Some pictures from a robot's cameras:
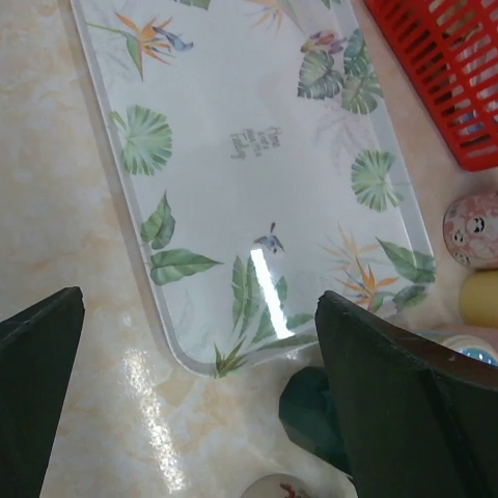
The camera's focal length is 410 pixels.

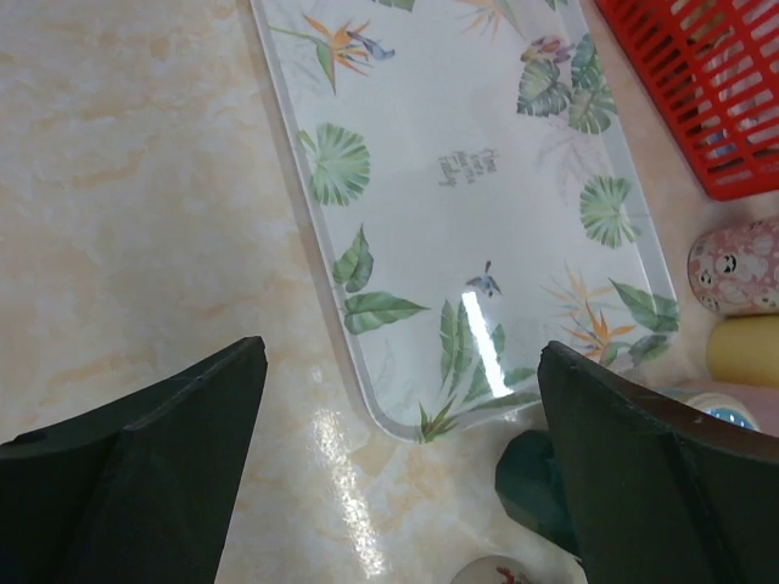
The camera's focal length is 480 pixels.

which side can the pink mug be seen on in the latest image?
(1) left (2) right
(2) right

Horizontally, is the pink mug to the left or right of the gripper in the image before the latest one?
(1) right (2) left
(1) right

